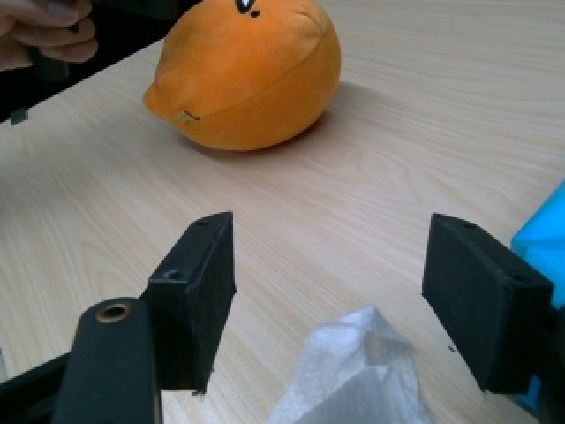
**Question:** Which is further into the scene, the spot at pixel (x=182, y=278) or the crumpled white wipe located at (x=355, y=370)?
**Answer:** crumpled white wipe located at (x=355, y=370)

